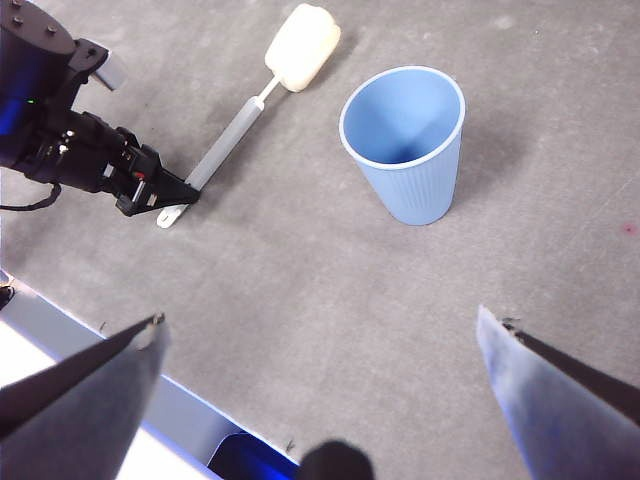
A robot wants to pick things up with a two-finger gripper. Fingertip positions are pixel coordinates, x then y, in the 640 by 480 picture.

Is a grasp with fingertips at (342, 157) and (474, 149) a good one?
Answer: Yes

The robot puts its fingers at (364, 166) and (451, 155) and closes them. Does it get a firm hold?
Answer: No

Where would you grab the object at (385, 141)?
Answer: [[343, 158], [472, 121]]

